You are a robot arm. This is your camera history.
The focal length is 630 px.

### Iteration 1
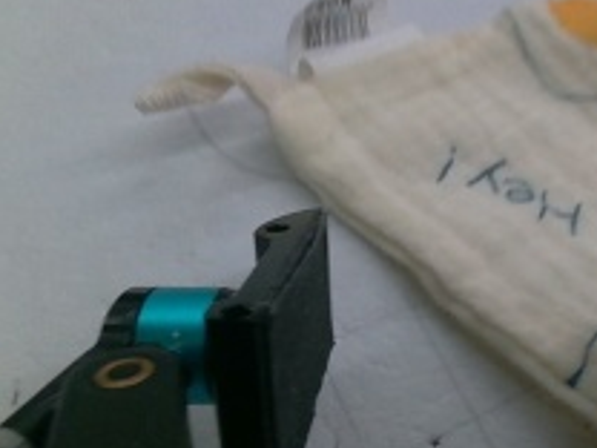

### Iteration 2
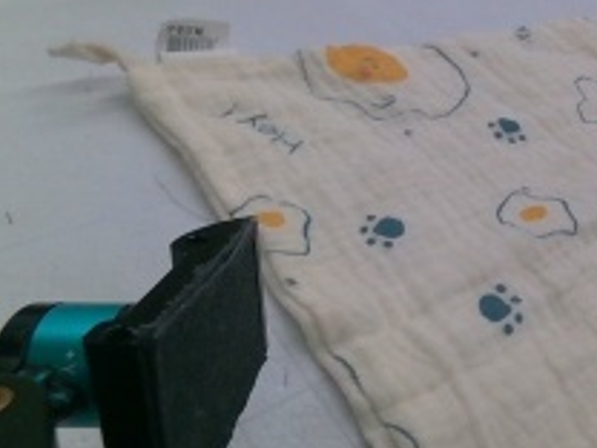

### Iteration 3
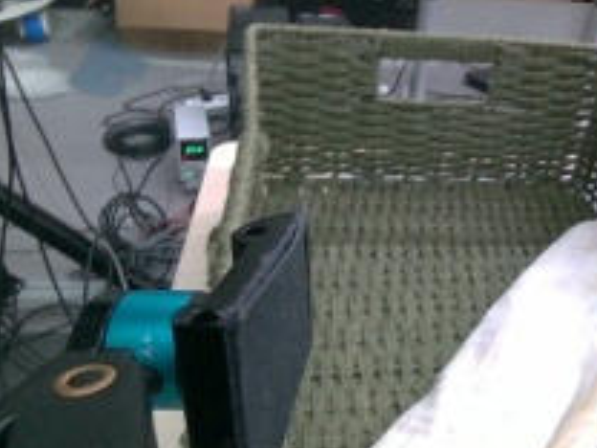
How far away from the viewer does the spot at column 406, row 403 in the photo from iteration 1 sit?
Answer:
11 cm
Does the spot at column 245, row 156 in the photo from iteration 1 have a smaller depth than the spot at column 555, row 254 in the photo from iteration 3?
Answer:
yes
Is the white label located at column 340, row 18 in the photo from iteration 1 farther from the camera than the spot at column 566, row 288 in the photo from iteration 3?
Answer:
no
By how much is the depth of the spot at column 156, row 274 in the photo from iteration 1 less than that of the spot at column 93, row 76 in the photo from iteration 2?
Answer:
14 cm
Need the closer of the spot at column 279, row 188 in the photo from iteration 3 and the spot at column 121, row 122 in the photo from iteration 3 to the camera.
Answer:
the spot at column 279, row 188 in the photo from iteration 3
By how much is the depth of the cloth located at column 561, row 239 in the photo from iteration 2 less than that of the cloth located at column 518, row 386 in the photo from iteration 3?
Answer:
7 cm
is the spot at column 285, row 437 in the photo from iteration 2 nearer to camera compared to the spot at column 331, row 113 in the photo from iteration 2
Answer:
yes
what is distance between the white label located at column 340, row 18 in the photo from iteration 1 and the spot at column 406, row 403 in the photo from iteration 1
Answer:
11 cm
